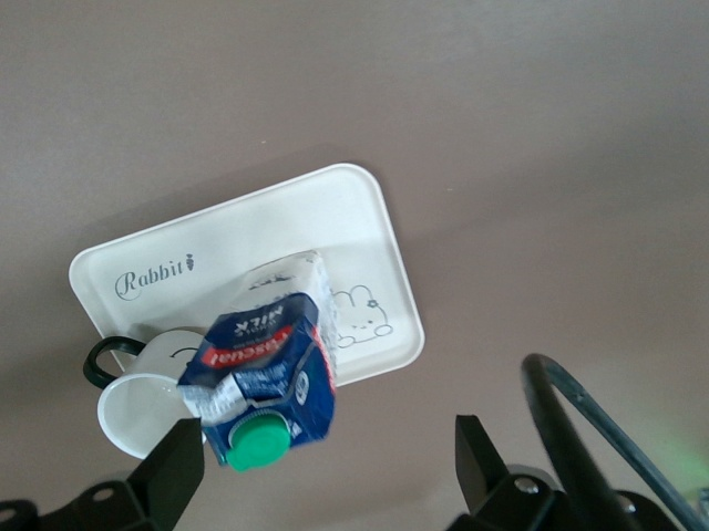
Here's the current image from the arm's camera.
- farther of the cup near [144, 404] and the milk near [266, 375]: The cup.
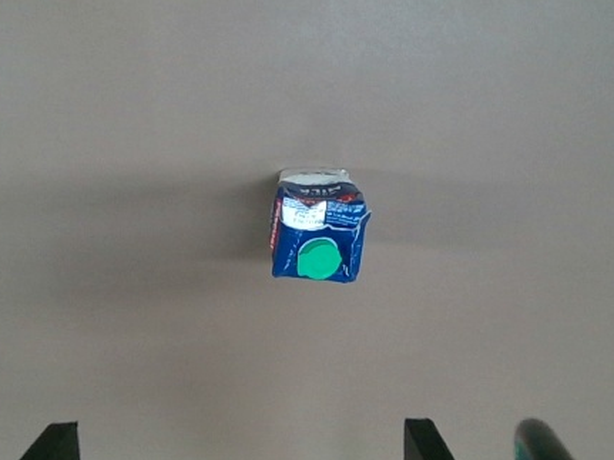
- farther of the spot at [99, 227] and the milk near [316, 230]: The spot at [99, 227].
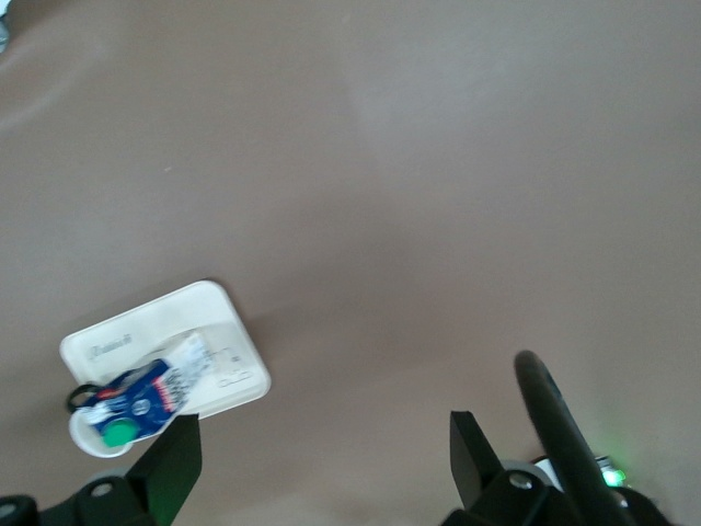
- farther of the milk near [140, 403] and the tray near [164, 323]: The tray.
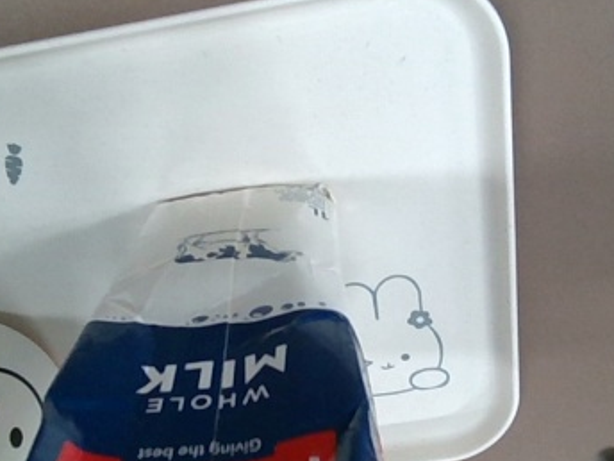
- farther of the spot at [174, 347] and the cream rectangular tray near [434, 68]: The cream rectangular tray near [434, 68].
